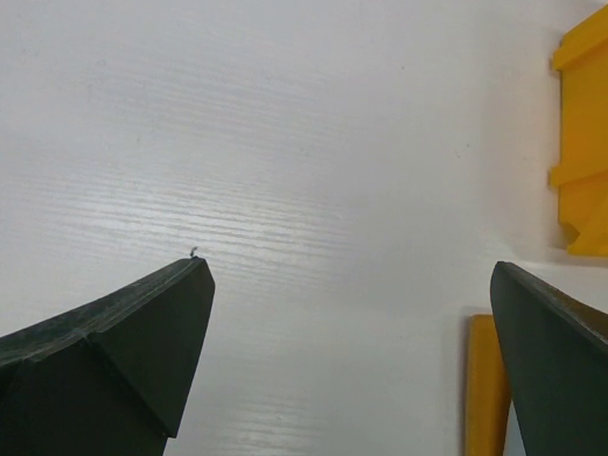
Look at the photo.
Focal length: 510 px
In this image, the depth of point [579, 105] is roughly 12.1 in.
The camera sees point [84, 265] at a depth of 11.1 in.
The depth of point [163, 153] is 11.6 in.
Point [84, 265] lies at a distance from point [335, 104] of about 6.6 in.
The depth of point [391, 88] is 12.7 in.
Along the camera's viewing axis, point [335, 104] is 12.4 in out.
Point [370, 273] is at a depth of 12.0 in.
